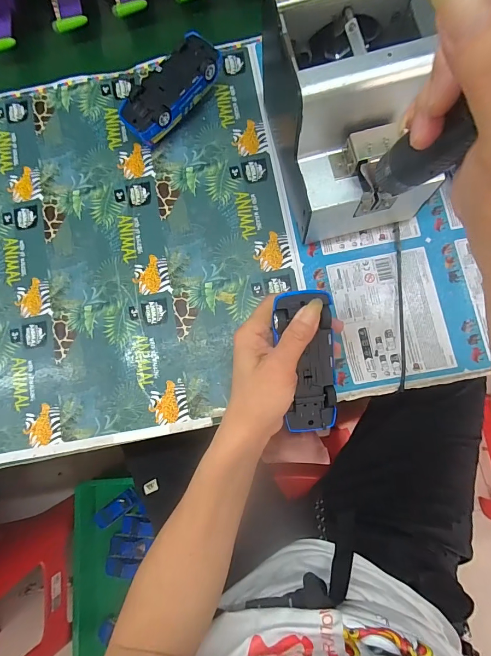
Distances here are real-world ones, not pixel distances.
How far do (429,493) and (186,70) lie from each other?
0.62m

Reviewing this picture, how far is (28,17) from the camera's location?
0.46m

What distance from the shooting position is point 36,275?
39.5cm

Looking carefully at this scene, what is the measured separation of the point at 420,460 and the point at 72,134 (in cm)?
64.4

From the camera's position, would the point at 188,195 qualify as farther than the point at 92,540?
No

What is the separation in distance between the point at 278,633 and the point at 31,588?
113.5 centimetres

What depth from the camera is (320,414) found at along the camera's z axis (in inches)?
12.34

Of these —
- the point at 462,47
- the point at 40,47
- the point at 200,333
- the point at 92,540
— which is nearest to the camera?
the point at 462,47

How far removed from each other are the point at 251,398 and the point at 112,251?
247 millimetres

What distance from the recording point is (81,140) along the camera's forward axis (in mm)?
418

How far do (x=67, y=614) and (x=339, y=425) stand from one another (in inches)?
34.06

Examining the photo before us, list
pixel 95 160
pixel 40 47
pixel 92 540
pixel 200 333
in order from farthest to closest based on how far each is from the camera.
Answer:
1. pixel 92 540
2. pixel 40 47
3. pixel 95 160
4. pixel 200 333

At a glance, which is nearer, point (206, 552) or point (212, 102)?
point (206, 552)

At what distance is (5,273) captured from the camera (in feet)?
1.31

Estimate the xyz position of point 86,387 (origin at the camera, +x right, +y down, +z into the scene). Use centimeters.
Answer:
(-17.6, 6.6, 37.5)

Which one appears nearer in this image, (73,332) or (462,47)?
(462,47)

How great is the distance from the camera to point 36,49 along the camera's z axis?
483 mm

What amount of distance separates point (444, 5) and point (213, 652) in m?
0.51

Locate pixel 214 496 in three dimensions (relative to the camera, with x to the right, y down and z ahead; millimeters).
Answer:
(-28, 149, 300)

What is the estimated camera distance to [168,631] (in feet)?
0.96

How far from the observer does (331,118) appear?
302mm

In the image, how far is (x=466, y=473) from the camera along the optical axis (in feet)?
1.64

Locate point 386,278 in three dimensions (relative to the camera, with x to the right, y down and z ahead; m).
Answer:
(0.154, -0.053, 0.370)
